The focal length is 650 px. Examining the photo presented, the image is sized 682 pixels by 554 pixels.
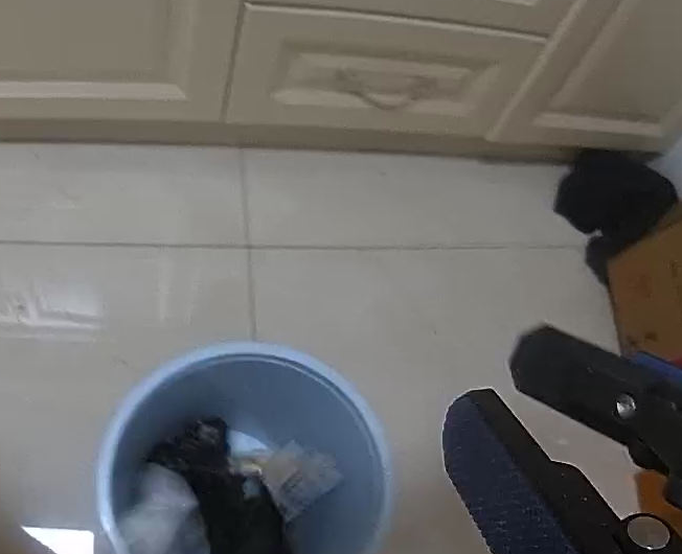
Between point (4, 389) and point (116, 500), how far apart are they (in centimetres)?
28.8

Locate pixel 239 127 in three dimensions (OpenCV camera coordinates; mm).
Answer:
(-135, -202, 881)

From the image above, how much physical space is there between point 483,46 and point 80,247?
57.2 cm

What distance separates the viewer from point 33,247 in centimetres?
79.1

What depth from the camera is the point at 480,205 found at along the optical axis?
101.9 cm

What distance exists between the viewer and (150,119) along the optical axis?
2.691ft

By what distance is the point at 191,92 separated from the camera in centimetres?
78.1

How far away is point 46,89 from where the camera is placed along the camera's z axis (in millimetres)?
727

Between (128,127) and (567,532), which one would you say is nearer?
(567,532)

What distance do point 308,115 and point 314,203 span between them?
12.9 centimetres

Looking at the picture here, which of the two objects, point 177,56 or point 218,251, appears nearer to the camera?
point 177,56

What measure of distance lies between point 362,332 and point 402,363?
0.067 meters

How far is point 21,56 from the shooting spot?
664mm

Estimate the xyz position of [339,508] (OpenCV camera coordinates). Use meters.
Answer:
(0.007, 0.221, 0.619)

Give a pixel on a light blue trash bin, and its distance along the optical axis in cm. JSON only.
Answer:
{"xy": [239, 483], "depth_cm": 69.5}

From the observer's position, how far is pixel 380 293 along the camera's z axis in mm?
909

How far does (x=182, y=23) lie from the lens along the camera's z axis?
67.0cm

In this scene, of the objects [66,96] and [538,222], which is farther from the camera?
[538,222]
